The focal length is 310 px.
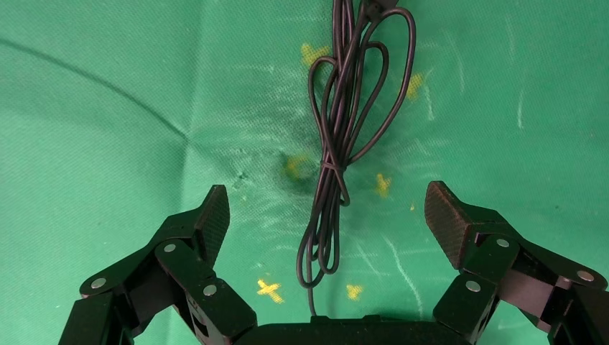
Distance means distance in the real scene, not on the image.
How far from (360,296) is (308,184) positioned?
0.096 m

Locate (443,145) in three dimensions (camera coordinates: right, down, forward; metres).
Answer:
(0.081, -0.018, 0.184)

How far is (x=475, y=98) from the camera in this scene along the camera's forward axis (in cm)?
17.6

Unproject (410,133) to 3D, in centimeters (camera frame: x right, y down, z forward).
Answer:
(6.0, -2.5, 18.0)

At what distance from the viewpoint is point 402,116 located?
0.177 m

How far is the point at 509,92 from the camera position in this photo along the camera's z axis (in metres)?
0.177

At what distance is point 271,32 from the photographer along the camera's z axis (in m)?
0.157

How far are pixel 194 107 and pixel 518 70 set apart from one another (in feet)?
0.588

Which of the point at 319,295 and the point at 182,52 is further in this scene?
the point at 319,295

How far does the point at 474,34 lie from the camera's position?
16.6cm

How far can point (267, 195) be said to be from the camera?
18.1 cm

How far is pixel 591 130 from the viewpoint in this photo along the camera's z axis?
7.39 inches

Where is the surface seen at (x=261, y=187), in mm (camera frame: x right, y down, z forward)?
(-26, 7, 179)

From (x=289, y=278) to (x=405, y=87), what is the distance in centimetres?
13.8

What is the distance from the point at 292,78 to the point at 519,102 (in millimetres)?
131

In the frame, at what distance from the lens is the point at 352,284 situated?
21.6cm

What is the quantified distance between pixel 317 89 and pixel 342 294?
0.460 feet

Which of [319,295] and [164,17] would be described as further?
[319,295]

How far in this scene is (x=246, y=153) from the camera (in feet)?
0.565

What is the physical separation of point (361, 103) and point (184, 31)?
0.318 feet
